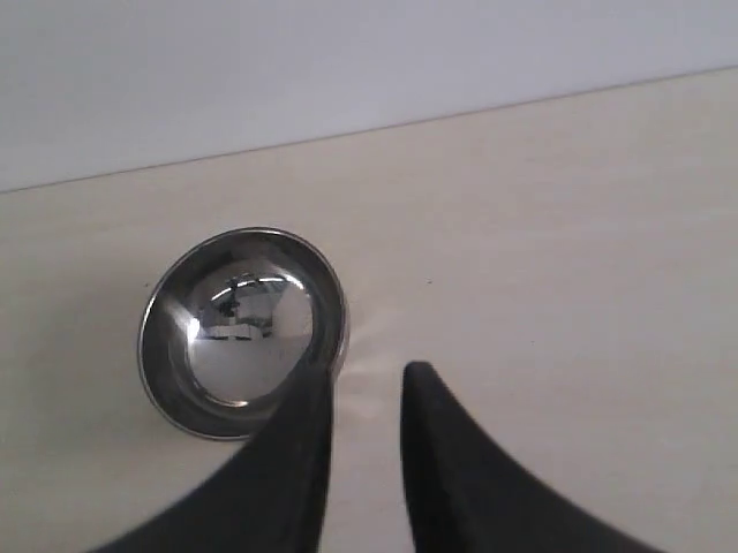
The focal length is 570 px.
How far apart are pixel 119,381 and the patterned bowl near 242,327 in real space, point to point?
approx. 11.6cm
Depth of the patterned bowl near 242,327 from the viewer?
approx. 37.8cm
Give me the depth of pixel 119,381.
approx. 41.9cm
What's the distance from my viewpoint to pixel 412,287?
approx. 40.5cm
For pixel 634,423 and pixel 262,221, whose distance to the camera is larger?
pixel 262,221
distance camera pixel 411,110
approx. 47.6cm
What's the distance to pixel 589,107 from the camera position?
approx. 44.1cm
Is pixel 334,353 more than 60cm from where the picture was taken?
nope
